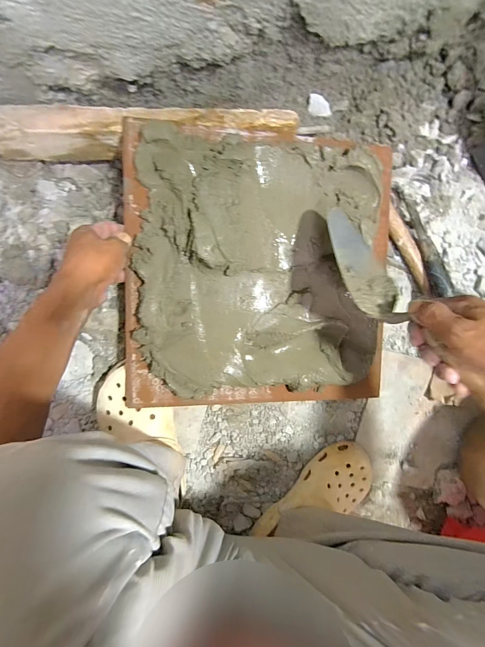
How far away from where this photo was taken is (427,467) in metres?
0.561

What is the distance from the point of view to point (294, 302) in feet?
1.492

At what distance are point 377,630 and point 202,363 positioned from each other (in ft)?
1.028

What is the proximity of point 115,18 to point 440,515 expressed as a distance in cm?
88.5

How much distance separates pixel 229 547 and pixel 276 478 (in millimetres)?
194

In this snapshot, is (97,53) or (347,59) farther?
(347,59)

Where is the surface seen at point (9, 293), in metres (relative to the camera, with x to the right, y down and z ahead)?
(-0.354, -0.045, 0.461)

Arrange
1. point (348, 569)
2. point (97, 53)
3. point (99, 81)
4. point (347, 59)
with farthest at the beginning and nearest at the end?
point (347, 59), point (99, 81), point (97, 53), point (348, 569)

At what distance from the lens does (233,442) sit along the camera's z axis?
0.532 meters

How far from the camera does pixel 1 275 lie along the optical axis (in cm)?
44.2

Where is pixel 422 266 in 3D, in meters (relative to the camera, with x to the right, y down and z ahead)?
(0.294, -0.094, 0.496)

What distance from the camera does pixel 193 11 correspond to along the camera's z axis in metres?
0.343

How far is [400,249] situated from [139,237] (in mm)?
410

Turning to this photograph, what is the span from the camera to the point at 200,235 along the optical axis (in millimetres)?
402

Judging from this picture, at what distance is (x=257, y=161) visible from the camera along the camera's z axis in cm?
42.2

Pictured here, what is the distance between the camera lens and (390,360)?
0.535 meters

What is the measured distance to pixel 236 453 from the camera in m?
0.537

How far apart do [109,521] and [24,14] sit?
1.511 feet

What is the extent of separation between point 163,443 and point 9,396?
22.3 centimetres

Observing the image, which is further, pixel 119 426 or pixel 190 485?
pixel 190 485

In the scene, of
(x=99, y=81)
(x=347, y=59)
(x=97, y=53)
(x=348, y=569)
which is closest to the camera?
(x=348, y=569)

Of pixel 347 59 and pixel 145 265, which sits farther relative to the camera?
pixel 347 59

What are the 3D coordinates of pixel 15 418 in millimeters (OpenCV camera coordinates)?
(-192, 81, 258)
